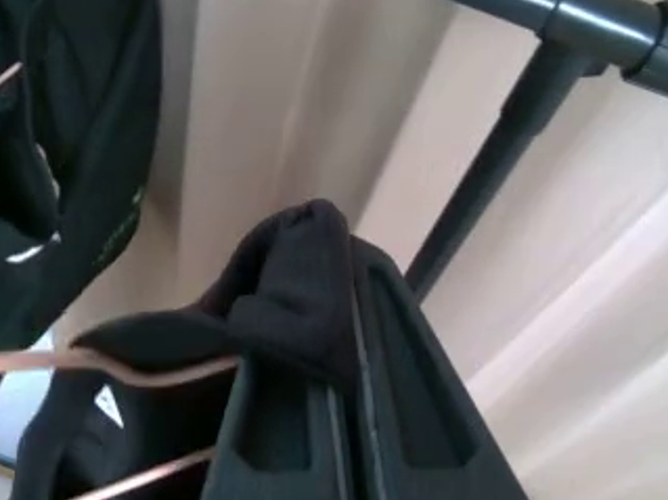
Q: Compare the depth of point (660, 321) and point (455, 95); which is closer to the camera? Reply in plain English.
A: Pretty sure it's point (455, 95).
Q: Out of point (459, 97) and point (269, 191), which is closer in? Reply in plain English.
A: Point (459, 97) is closer to the camera.
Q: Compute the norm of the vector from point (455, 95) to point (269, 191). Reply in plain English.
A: Somewhere around 10.1 inches.
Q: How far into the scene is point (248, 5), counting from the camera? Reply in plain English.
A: Looks like 22.8 inches.
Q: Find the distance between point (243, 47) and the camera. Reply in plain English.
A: The camera is 24.3 inches from point (243, 47).
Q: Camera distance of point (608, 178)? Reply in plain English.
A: Its depth is about 25.3 inches.
